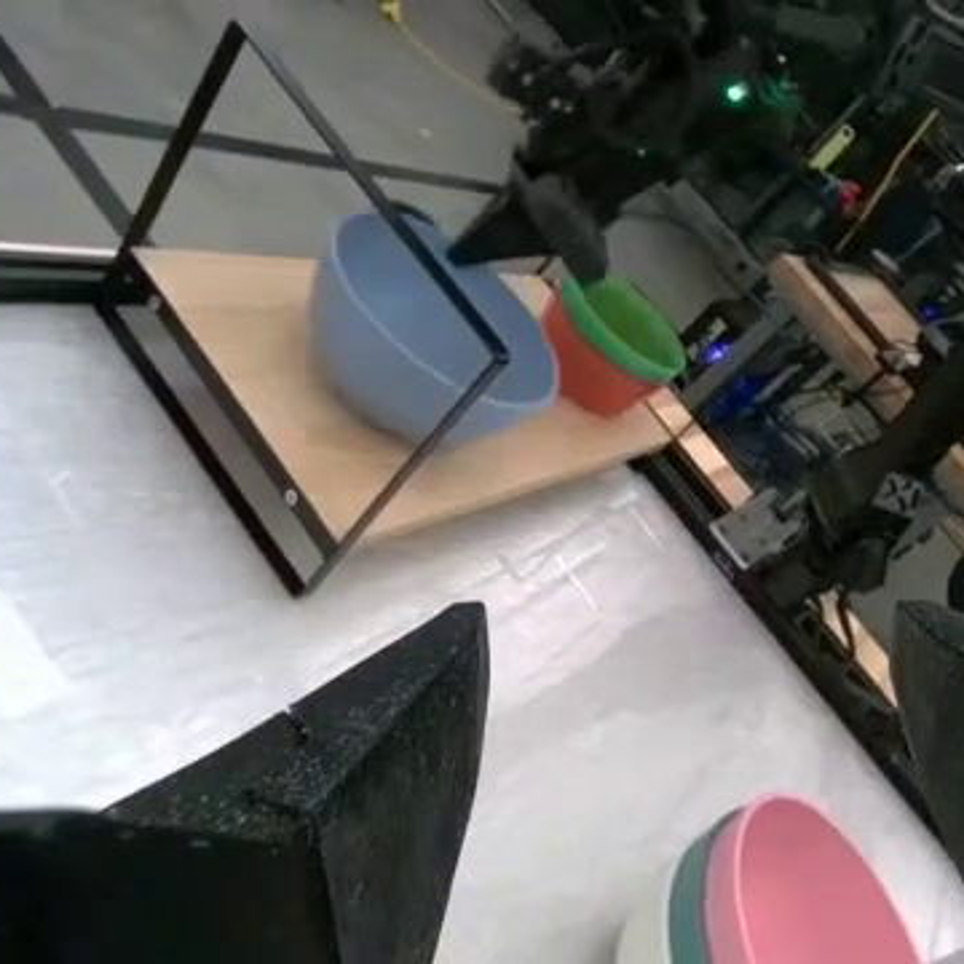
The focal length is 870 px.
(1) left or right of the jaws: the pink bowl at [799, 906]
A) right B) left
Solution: A
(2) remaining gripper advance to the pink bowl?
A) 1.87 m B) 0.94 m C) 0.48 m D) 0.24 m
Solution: D
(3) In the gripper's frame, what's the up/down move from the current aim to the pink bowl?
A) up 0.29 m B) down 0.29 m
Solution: B
